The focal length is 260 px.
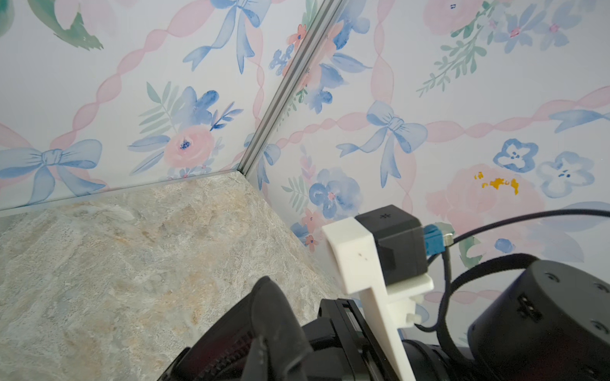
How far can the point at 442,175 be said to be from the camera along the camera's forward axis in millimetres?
624

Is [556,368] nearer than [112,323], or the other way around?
[556,368]

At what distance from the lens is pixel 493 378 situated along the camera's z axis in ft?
0.489

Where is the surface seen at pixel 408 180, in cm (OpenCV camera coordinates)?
(24.5, -2.1, 65.8)

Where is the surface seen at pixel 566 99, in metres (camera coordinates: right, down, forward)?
(0.453, -0.147, 0.518)

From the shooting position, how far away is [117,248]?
1.355 feet

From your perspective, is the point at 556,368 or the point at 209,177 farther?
the point at 209,177

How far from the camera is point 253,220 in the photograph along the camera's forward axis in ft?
2.235

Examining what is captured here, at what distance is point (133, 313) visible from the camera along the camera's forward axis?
1.180 ft

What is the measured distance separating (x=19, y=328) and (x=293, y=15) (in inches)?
27.60

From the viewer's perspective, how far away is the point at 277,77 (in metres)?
0.700

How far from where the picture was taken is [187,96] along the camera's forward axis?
510 millimetres

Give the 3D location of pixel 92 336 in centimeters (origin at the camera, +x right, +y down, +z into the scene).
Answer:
(-28.9, 18.6, 31.1)

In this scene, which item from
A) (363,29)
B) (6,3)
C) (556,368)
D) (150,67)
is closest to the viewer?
(556,368)

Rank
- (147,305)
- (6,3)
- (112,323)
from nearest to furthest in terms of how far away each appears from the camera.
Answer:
(6,3), (112,323), (147,305)

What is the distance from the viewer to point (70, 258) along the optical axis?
35.8cm

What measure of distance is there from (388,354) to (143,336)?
0.366m

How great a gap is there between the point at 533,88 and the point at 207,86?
623 millimetres

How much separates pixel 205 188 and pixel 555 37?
74.7cm

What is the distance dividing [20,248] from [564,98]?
91.5cm

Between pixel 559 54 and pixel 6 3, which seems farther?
pixel 559 54

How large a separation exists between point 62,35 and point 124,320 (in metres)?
0.370

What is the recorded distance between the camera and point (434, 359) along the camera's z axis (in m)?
0.173
